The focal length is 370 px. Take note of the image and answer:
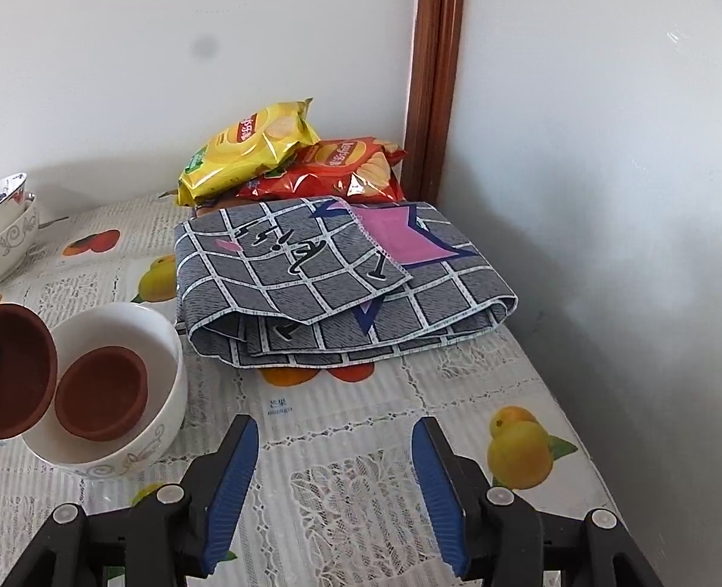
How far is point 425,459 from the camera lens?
0.10 m

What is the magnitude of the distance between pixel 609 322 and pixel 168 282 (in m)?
0.46

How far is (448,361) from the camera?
28.1cm

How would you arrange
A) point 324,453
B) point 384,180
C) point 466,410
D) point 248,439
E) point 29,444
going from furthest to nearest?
point 384,180
point 466,410
point 324,453
point 29,444
point 248,439

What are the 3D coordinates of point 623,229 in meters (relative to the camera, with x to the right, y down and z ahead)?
(0.265, -0.071, 0.299)

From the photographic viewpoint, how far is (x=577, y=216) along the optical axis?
0.35 meters

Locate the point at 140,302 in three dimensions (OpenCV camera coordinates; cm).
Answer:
(-20.8, 0.4, 30.3)

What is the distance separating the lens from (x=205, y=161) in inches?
15.47

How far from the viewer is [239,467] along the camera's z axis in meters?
0.09

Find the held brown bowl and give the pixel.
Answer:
(6, 379)

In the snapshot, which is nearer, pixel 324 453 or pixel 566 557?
pixel 566 557

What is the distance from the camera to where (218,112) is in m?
0.47

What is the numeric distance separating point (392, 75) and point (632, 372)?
0.53 metres

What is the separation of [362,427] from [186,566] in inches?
7.18

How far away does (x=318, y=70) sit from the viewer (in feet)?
1.58

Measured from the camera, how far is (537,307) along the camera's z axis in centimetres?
44.0

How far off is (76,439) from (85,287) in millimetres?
208

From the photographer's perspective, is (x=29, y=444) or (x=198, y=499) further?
(x=29, y=444)
